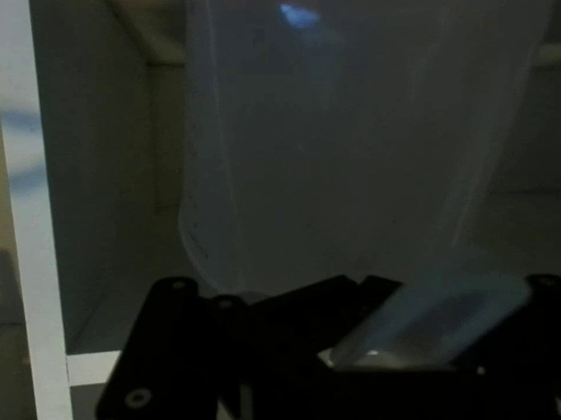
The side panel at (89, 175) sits 21.6 cm from the camera.
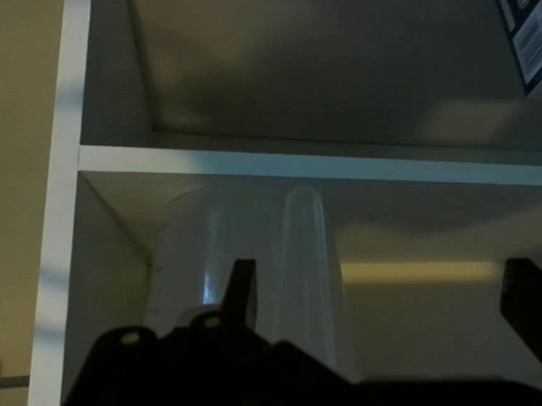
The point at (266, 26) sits 41.8 cm from the camera.
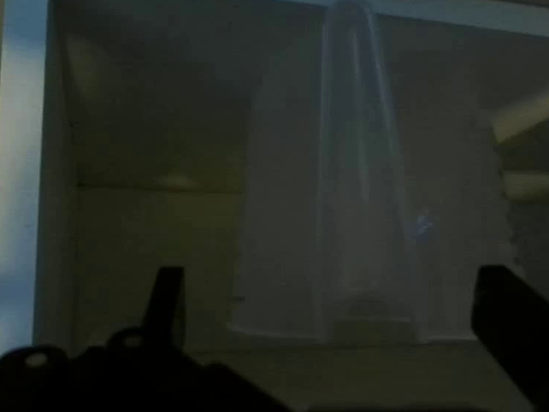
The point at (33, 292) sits 16.6 cm from the camera.
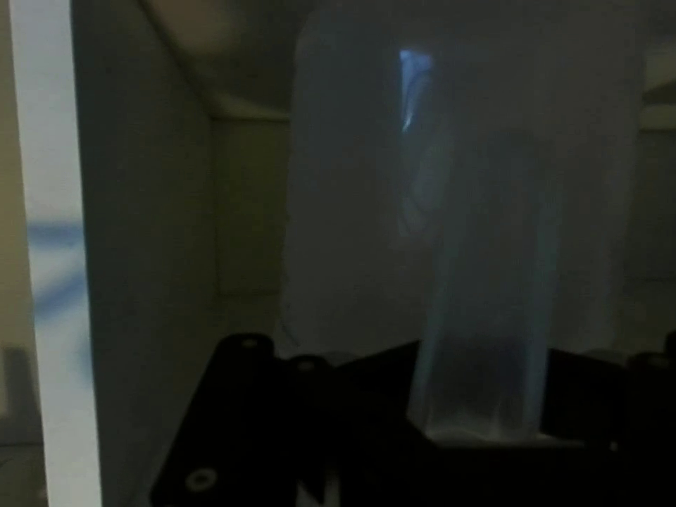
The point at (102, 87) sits 16.1 cm from the camera.
